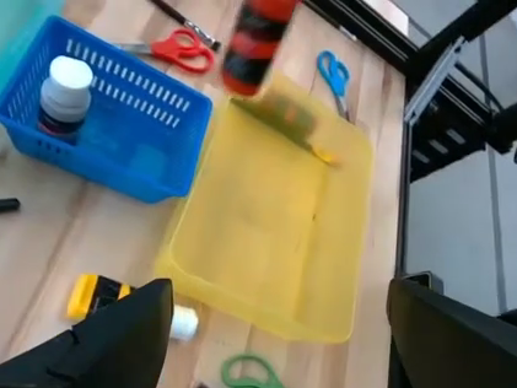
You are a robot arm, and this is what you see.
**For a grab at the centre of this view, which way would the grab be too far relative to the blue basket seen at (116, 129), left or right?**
Right

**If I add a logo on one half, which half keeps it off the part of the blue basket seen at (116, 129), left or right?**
Right

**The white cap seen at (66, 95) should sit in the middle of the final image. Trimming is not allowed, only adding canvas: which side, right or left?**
Left

